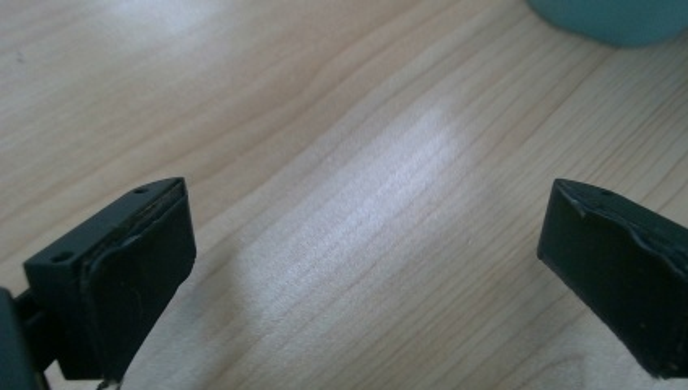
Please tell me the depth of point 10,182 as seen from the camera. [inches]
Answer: Looks like 5 in.
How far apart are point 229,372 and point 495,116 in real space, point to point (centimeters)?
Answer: Around 12 cm, point to point.
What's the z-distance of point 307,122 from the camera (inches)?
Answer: Approximately 5 in.
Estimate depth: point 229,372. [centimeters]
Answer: 10 cm, roughly.
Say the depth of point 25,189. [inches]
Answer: About 5 in from the camera.
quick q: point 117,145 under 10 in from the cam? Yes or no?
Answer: yes
